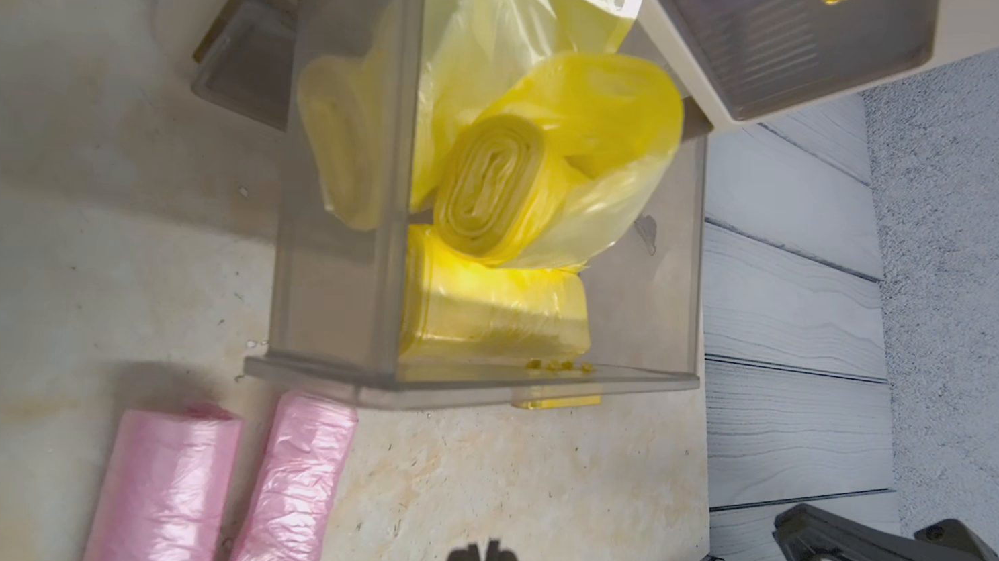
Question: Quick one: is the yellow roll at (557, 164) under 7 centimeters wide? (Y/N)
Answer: Y

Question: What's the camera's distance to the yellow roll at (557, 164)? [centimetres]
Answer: 12.9 centimeters

